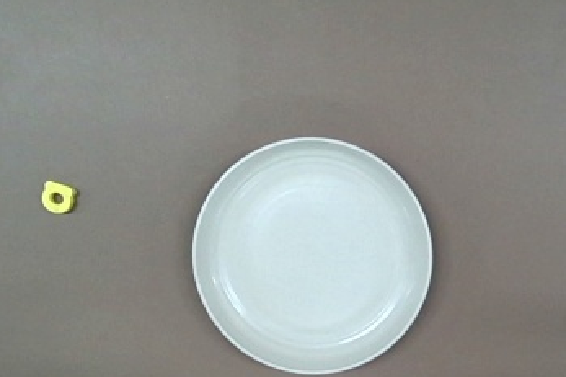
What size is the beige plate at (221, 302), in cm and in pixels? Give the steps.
Physical size: about 20.0 cm
Edge pixels: (193, 256), (433, 256)
Size in pixels = 433 - 193 = 240 px
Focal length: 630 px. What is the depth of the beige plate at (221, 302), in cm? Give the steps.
Distance from the camera = focal length * physical size / size in pixels = 630 * 20.0 / 240 = 52.5 cm
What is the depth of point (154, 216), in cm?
54.1
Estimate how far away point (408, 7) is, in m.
0.508
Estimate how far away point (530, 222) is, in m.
0.540
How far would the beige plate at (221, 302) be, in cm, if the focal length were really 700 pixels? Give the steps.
Distance from the camera = focal length * physical size / size in pixels = 700 * 20.0 / 240 = 58.3 cm
